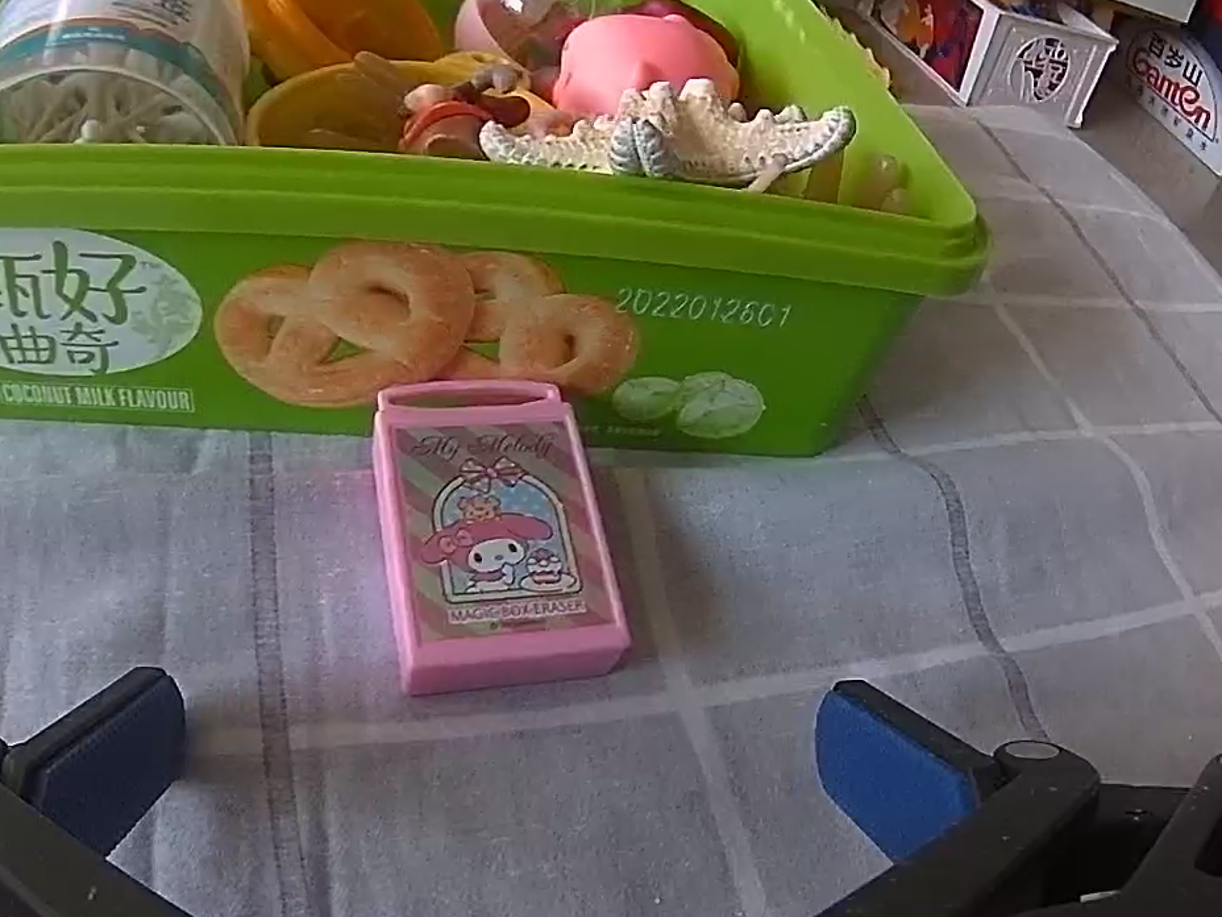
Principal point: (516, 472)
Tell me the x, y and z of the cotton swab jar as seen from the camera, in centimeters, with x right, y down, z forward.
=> -7.7, -8.4, 17.1
